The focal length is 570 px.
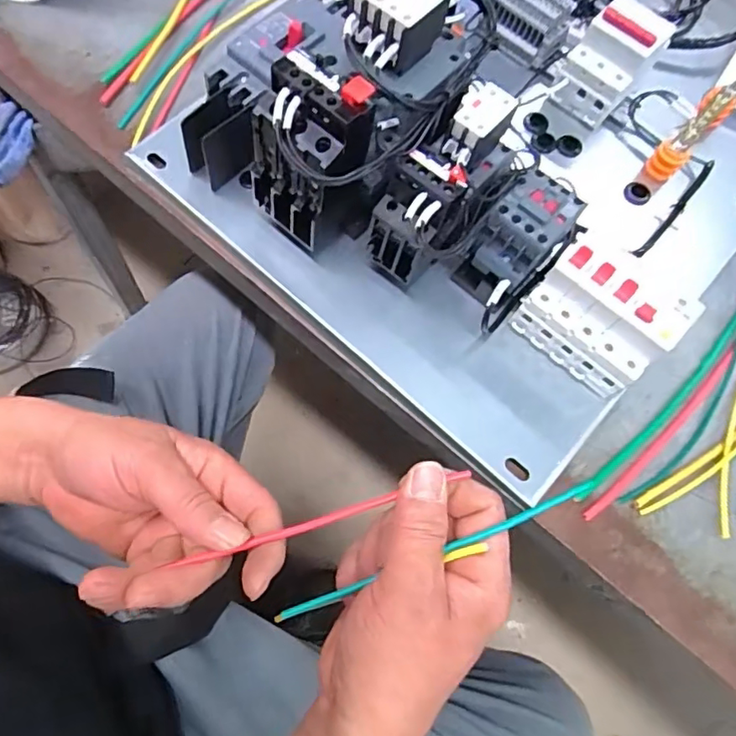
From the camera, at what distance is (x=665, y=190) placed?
52.8 cm

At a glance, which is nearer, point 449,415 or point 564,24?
point 449,415

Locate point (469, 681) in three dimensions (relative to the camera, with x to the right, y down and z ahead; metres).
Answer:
(0.092, 0.291, 0.526)

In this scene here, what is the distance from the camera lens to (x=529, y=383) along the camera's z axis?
46.8cm

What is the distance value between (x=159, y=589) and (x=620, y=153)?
51.7 cm

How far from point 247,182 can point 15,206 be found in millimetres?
803

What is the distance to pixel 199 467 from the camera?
297mm

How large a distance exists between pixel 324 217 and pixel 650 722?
38.08 inches

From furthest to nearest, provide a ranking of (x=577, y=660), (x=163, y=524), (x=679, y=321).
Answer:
(x=577, y=660) → (x=679, y=321) → (x=163, y=524)

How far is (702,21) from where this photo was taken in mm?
606

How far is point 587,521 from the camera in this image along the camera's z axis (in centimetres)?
41.6

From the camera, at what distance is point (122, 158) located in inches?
18.66

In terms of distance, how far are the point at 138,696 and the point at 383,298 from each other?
1.109ft

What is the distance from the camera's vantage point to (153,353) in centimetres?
56.3

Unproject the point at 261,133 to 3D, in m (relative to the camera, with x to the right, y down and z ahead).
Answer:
(-0.073, -0.155, 0.379)

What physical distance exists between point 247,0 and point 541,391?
0.468 metres

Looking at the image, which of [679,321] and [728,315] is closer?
[679,321]

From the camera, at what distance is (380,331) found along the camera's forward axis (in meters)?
0.447

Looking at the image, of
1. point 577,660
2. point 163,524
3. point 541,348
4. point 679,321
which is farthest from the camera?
point 577,660

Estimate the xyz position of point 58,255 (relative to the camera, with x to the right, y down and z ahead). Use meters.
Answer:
(-0.636, -0.229, 1.112)

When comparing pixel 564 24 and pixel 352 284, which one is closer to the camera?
pixel 352 284

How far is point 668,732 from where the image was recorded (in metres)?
0.938

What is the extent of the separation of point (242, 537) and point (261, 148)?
263mm
